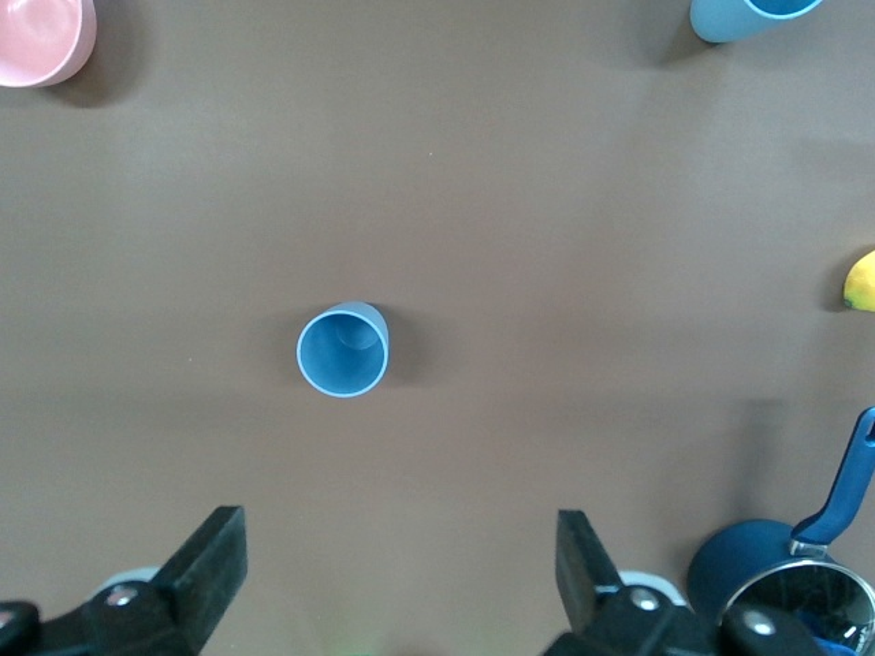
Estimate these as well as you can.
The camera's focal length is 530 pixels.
**Question:** Say whether the light blue cup near column 345, row 342 is left of the gripper.
1. Yes 2. No
**Answer:** 1.

**Question:** How far forward is the light blue cup near column 345, row 342, measured from the fingertips along where the gripper points?
1. 80.3 centimeters 2. 40.3 centimeters 3. 20.3 centimeters 4. 159.9 centimeters
**Answer:** 2.

